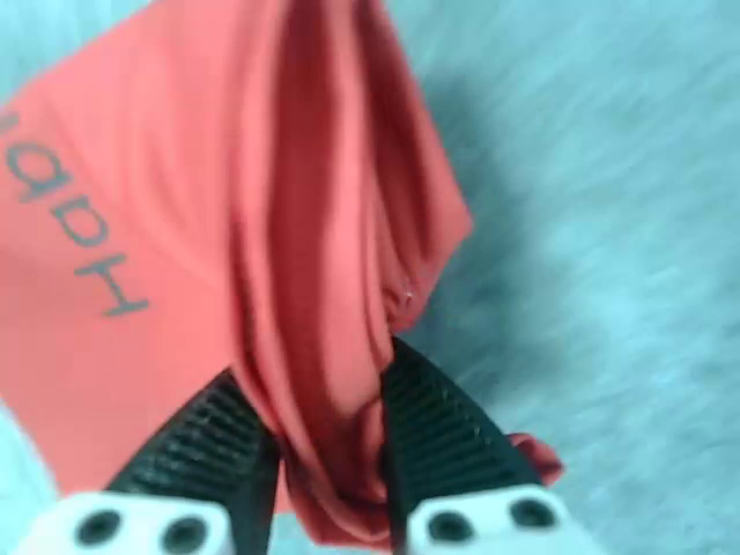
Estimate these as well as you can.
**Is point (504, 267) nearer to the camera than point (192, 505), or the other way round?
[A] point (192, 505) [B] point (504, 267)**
A

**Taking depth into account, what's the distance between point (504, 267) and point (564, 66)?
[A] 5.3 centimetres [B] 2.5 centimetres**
A

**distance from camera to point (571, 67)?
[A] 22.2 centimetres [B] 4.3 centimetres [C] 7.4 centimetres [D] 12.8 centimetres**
D

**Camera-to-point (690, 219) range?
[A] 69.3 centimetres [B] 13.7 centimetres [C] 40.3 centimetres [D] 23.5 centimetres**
B

